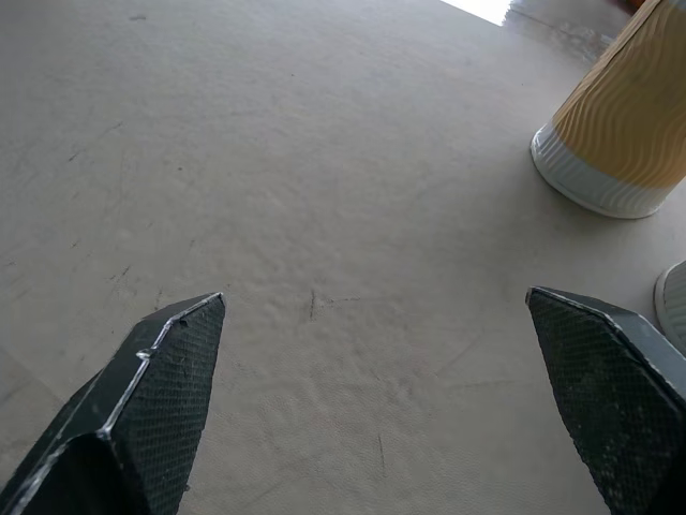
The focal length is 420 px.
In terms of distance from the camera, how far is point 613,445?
6.9 cm

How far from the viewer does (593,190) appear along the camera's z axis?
0.19 m

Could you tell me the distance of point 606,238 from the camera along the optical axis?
0.19m

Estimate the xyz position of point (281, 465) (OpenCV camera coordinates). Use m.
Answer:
(-0.015, 0.055, 0.112)

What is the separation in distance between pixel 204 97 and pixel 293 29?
83mm

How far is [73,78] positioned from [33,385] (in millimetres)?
143

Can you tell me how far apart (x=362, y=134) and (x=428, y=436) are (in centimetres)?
13.4

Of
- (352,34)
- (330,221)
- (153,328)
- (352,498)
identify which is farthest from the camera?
(352,34)

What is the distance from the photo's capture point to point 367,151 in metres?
0.19

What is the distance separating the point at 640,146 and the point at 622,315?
0.463 ft

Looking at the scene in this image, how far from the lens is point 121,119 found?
179mm

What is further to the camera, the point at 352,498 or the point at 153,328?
the point at 352,498

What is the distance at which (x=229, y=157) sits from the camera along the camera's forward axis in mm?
176

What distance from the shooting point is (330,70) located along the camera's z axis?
0.23m

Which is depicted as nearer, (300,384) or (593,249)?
(300,384)

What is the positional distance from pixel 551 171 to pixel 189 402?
18.6 centimetres

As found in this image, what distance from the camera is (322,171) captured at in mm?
179

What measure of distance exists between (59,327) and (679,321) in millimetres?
209

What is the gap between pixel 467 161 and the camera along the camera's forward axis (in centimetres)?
20.1

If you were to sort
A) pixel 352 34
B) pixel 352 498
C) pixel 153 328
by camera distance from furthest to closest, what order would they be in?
pixel 352 34 > pixel 352 498 > pixel 153 328

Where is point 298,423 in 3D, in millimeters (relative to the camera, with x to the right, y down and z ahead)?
(-11, 47, 119)

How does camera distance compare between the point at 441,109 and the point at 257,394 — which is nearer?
the point at 257,394

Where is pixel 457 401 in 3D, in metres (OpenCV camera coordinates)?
(0.037, 0.045, 0.130)
